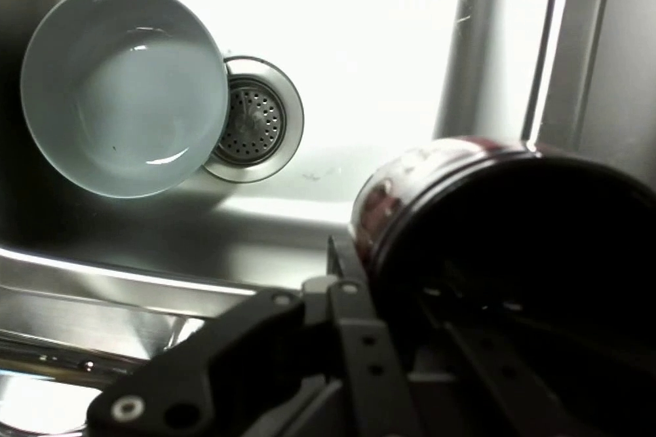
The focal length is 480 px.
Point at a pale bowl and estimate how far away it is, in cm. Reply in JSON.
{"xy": [124, 92], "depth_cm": 46.5}
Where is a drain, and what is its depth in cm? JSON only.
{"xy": [252, 122], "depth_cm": 46.2}
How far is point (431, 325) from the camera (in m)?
0.112
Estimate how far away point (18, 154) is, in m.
0.432
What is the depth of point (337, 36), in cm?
43.8
